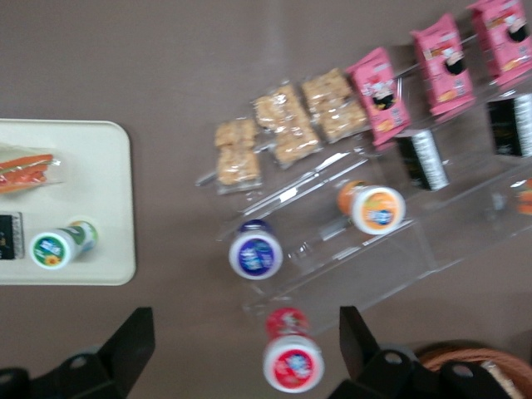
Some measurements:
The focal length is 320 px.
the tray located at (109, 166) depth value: 19.9 in
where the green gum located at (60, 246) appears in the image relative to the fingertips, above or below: above
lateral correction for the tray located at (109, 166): left
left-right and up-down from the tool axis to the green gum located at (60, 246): left: 11.1 in / down: 1.9 in
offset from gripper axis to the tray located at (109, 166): left: 9.7 in / up: 2.4 in
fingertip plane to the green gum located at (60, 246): 11.0 in
